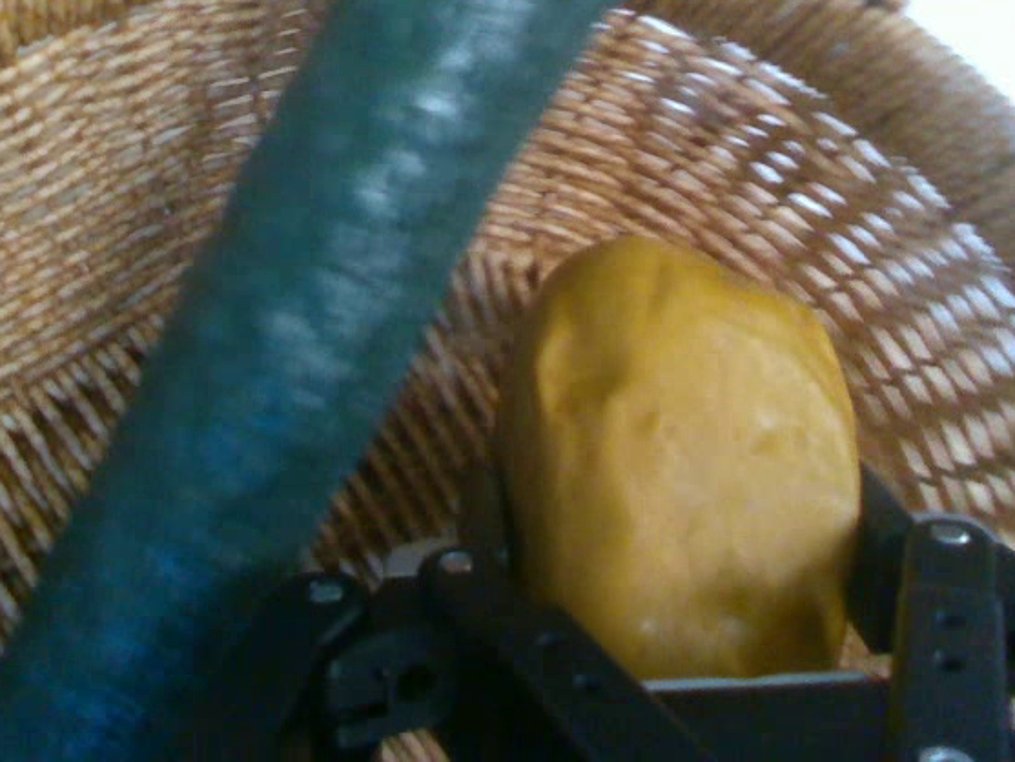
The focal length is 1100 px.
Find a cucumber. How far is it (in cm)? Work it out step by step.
Location: (328, 325)
Opposite edges: (198, 261), (403, 376)
Size in the image = sqrt((403 - 198)^2 + (376 - 261)^2) = 235 px
Actual size ≈ 3.4 cm
Distance from the camera = focal length * actual size / size in the image = 1100 * 3.4 / 235 = 15.9 cm
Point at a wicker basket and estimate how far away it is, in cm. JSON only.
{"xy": [37, 217], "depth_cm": 20.7}
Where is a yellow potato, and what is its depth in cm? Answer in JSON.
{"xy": [682, 453], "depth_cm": 14.8}
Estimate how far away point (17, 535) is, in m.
0.21
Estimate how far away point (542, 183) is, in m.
0.24
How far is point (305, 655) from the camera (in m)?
0.12
